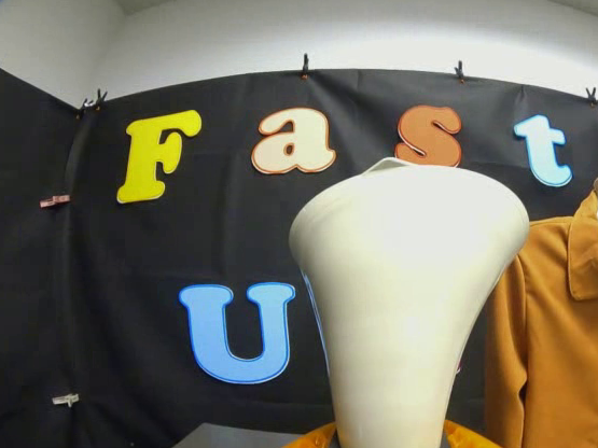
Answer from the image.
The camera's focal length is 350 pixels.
How far off is point (141,273) from whoever took this picture?
About 0.972 m
In this picture, how far from the camera is the steamer seen at (400,321)?
About 0.104 m
Give me the depth of point (247,93).
About 1.037 m
How far from the camera would you say point (517,141) is?
About 0.907 m
I'd like the distance from the camera to point (182,351).
About 0.918 m
